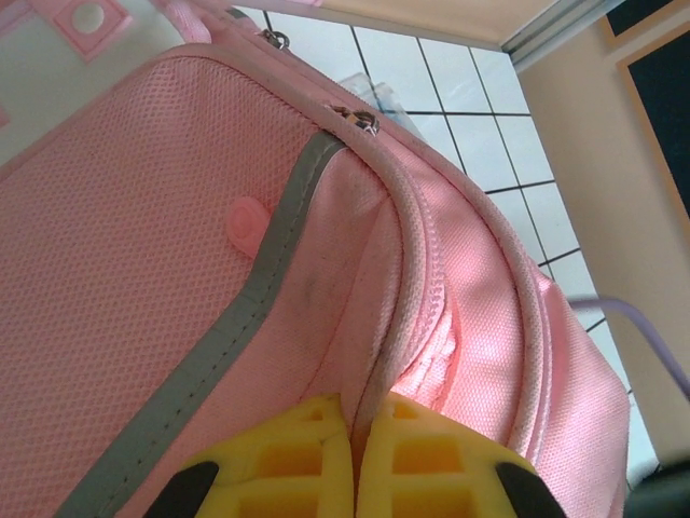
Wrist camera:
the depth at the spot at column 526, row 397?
10.2 cm

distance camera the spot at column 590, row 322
55.5 cm

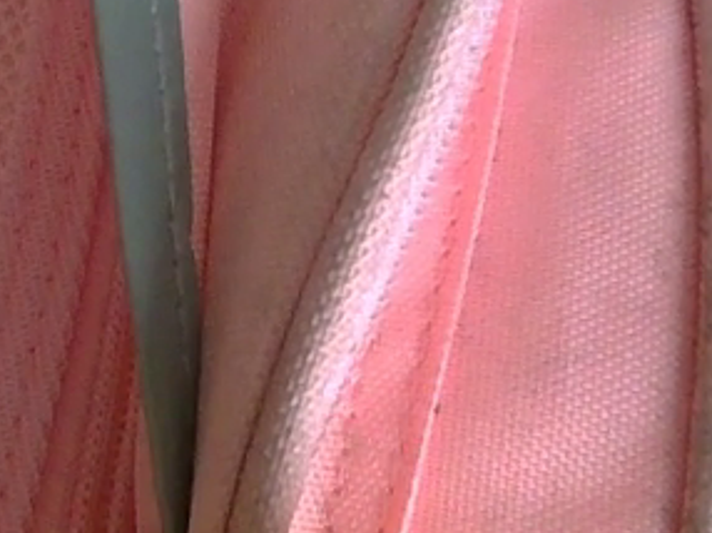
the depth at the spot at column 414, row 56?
8.6 cm

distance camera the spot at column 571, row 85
12.7 cm

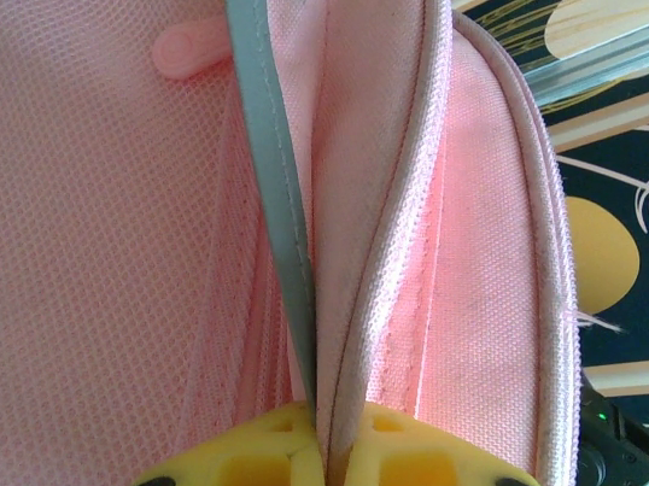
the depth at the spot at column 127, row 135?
15.2 cm

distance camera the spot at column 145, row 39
16.1 cm

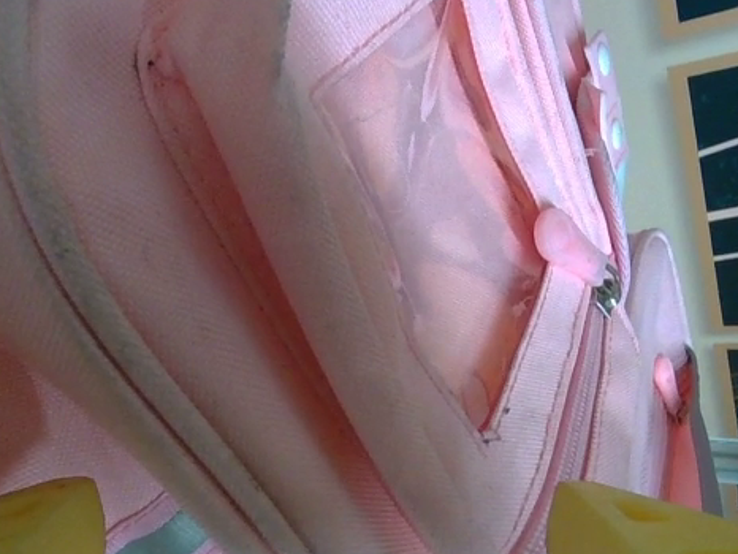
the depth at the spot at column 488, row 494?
12.2 cm

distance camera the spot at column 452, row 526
10.8 cm

